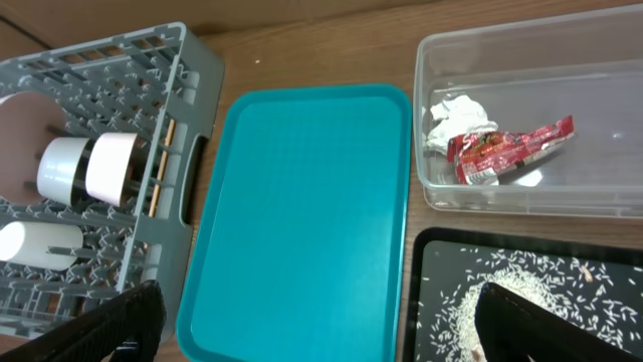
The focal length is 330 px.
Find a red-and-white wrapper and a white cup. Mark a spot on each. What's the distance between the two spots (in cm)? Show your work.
Red-and-white wrapper: pixel (487, 154), depth ≈ 36.4 cm
White cup: pixel (27, 237), depth ≈ 46.8 cm
Offset in the image plane ≈ 62.3 cm
Depth offset = 46.8 − 36.4 = 10.4 cm
Total distance = √(offset in the image plane² + depth offset²) = √(62.3² + 10.4²) = 63.2 cm
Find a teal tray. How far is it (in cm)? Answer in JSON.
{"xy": [293, 285], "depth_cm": 43.5}
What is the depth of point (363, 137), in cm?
47.0
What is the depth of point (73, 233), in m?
0.533
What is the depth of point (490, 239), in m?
0.377
